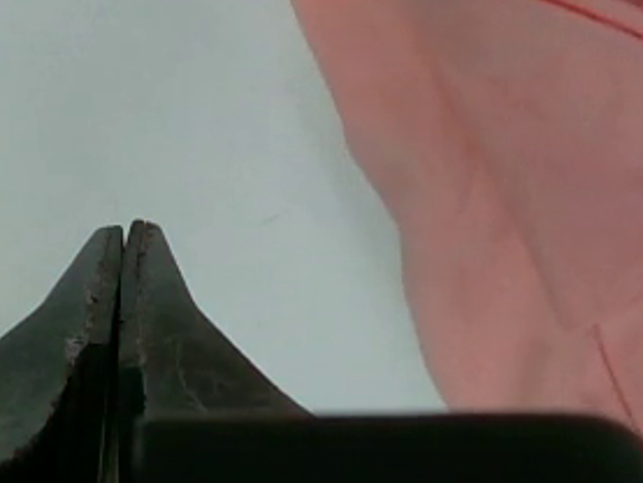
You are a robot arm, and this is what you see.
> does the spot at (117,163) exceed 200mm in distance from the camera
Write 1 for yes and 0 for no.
1
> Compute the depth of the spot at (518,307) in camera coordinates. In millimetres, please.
~245mm
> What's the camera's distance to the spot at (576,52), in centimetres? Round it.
~19cm
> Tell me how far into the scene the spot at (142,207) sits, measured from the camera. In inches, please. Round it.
~11in
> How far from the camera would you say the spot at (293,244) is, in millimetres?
~268mm
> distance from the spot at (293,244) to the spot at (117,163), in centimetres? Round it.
~6cm
